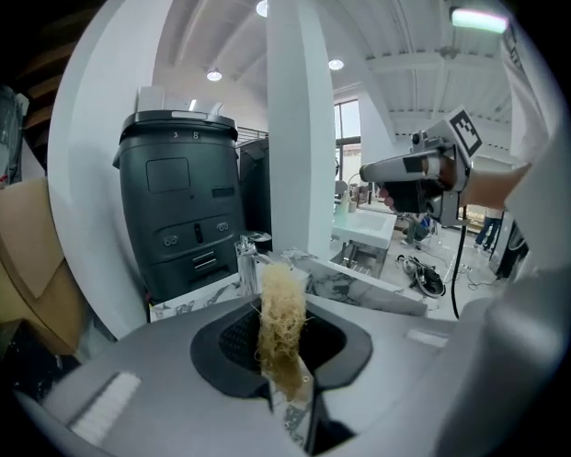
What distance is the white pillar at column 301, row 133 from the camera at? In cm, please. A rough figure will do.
46 centimetres
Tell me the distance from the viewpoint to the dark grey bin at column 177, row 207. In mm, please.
440 millimetres
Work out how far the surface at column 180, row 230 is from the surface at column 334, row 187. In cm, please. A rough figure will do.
68 centimetres
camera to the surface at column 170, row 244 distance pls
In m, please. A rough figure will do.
0.44 metres
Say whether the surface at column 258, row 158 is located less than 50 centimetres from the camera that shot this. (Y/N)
N
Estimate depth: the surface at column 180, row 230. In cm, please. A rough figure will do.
46 centimetres
